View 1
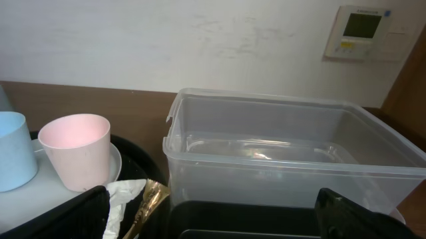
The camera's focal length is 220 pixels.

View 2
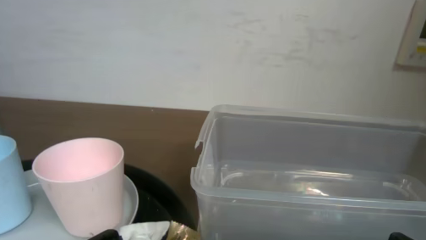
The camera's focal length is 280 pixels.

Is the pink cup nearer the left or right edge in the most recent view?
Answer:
left
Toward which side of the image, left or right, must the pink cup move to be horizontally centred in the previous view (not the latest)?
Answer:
right
